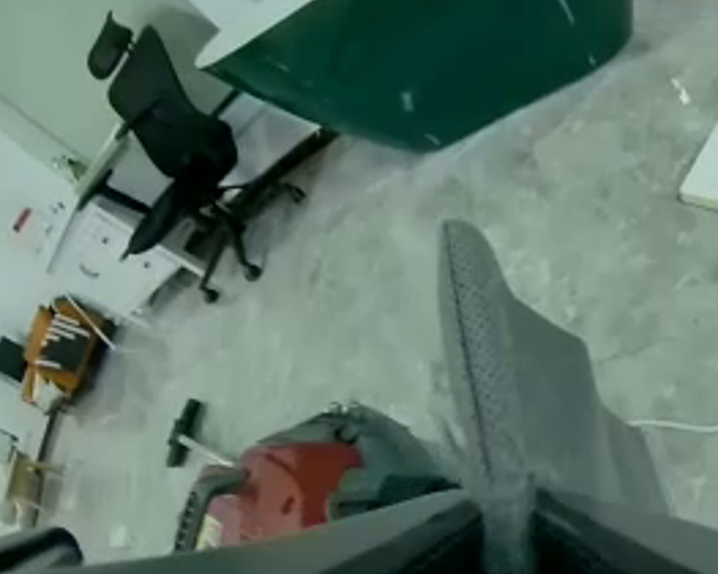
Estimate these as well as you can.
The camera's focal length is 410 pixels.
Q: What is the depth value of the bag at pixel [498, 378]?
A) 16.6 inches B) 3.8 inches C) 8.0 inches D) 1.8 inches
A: B)
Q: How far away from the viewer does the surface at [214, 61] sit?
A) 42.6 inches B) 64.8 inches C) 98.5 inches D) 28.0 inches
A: A)
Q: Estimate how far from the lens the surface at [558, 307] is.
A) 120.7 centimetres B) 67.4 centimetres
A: B)
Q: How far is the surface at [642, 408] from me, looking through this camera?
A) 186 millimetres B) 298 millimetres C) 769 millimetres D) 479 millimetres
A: D)
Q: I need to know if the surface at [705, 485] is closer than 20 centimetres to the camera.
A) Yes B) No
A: B)
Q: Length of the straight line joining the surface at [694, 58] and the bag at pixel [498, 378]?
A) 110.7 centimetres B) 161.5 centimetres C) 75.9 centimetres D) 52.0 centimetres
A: A)
